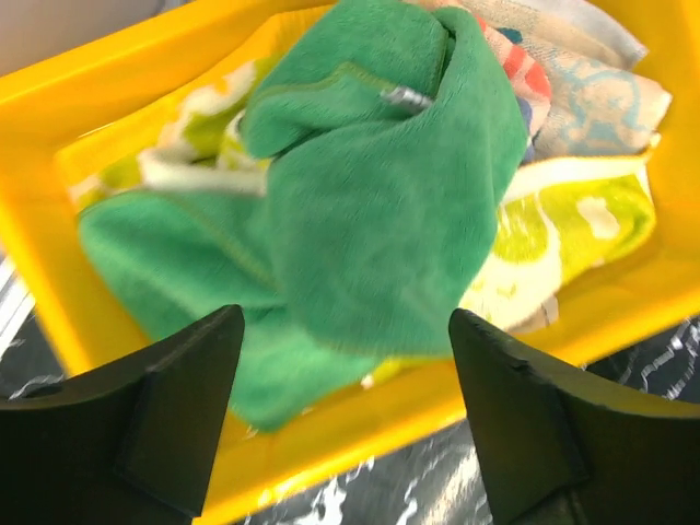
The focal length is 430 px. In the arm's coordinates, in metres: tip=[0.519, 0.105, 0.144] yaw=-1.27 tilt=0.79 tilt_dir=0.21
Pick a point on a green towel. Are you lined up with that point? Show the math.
Green towel: pixel (348, 267)
Going straight down, the gripper lands at: (339, 306)
Offset right in the image: about 0.003 m
Offset up in the image: about 0.017 m
Image right, in the arm's axes = (cos(yaw), sin(yaw)) = (cos(-1.27), sin(-1.27)) = (0.296, -0.955)
Image up, in the arm's axes = (-sin(yaw), cos(yaw)) = (0.955, 0.296)
Move = offset right * image right + offset up * image up = 0.003 * (0.296, -0.955) + 0.017 * (0.955, 0.296) = (0.017, 0.002) m
Target = tip + move = (0.519, 0.105) + (0.017, 0.002) = (0.536, 0.107) m
Length of the move = sqrt(0.017^2 + 0.002^2) = 0.017 m
Lined up (within 0.02 m)? 0.017 < 0.02, so yes
